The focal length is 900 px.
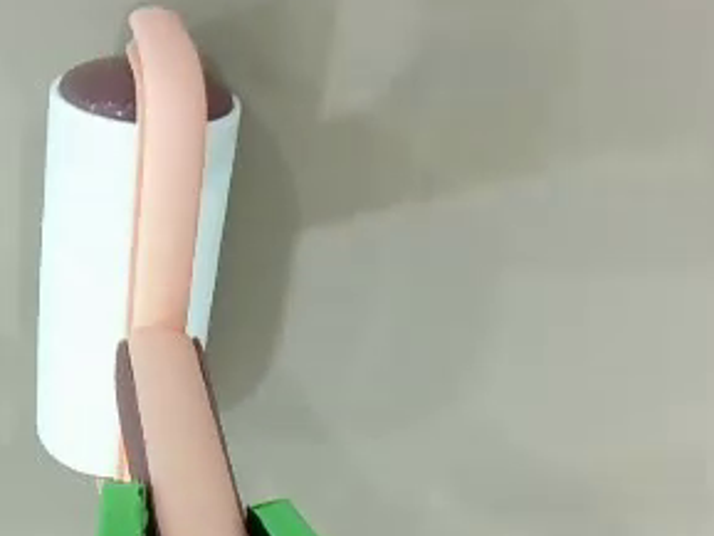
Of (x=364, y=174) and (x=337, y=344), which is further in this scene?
(x=337, y=344)

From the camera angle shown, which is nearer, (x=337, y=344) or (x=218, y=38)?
(x=218, y=38)

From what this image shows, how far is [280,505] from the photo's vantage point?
13.8cm

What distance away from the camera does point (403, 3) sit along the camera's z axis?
210mm

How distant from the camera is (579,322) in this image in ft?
0.791

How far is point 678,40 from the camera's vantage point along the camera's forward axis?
0.206m

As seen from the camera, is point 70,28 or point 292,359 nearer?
point 70,28

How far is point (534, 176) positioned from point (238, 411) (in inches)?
4.44

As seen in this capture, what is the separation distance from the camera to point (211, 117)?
0.186 meters

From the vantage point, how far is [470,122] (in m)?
0.221

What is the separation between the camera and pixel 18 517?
298 millimetres

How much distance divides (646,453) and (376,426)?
0.082 meters

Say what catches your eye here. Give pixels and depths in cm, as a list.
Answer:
- white roll (87,260): 18.6 cm
- tabletop (628,62): 20.9 cm

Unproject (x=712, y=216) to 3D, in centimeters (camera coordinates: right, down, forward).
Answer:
(9.4, -1.4, 22.3)

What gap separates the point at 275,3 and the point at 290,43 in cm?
1.1

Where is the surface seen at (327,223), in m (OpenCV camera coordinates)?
(-0.008, -0.012, 0.237)

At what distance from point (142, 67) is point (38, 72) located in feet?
0.253

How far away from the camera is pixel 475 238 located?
0.234 meters
